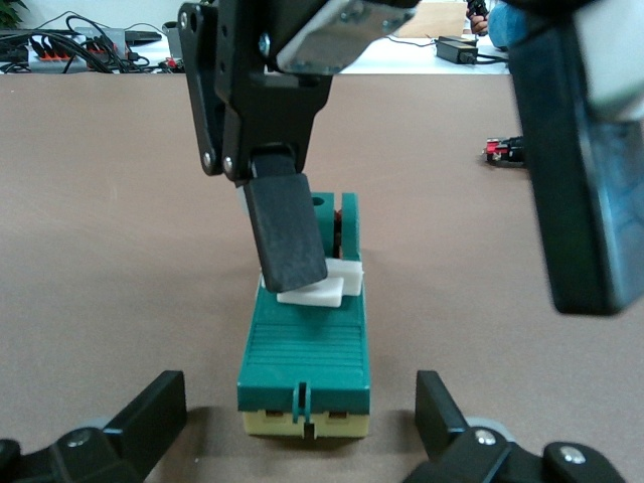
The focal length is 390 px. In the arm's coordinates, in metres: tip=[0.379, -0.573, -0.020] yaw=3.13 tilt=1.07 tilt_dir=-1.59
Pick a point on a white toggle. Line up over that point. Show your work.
White toggle: pixel (320, 292)
Spot straight below the gripper: (300, 393)
Gap right in the picture ~ 0.008 m
Gap up in the picture ~ 0.006 m
Picture right, in the arm's axes = (cos(yaw), sin(yaw)) = (cos(3.13), sin(3.13)) = (-1.000, 0.012)
Picture up, in the arm's axes = (-sin(yaw), cos(yaw)) = (-0.012, -1.000)
Move = gap right * picture right + gap up * picture up = 0.008 * (-1.000, 0.012) + 0.006 * (-0.012, -1.000) = (-0.008, -0.006) m
Goal = tip + move = (0.379, -0.573) + (-0.008, -0.006) = (0.371, -0.579) m
Length of the move = sqrt((-0.008)**2 + (-0.006)**2) = 0.010 m
Already lined up (within 0.02 m)? 0.010 < 0.02, so yes
